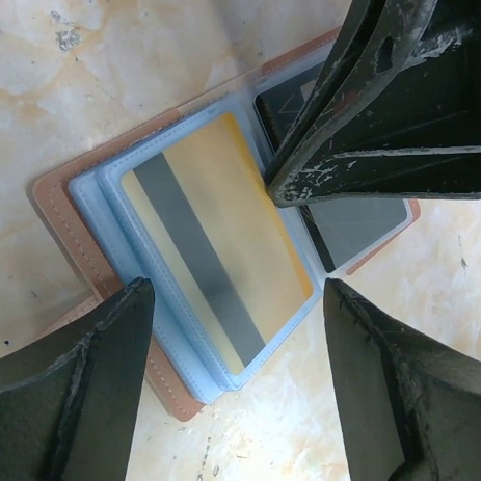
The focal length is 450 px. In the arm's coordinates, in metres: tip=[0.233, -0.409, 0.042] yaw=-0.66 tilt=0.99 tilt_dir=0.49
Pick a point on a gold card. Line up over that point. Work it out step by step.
Gold card: at (215, 247)
Spot straight below the gripper: (213, 284)
Gap right in the picture ≈ 0.000 m
Gap up in the picture ≈ 0.014 m
Picture right, in the arm's axes = (cos(yaw), sin(yaw)) = (cos(-0.66), sin(-0.66)) = (0.790, -0.613)
Picture up, in the arm's axes = (-sin(yaw), cos(yaw)) = (0.613, 0.790)
Move = gap right · picture right + gap up · picture up = 0.000 · (0.790, -0.613) + 0.014 · (0.613, 0.790) = (0.009, 0.011) m
Goal = tip + move = (0.233, -0.409) + (0.009, 0.011) = (0.242, -0.398) m
Distance to move = √(0.009² + 0.011²) = 0.014 m
Lined up before the move (within 0.02 m)? 0.014 < 0.02, so yes
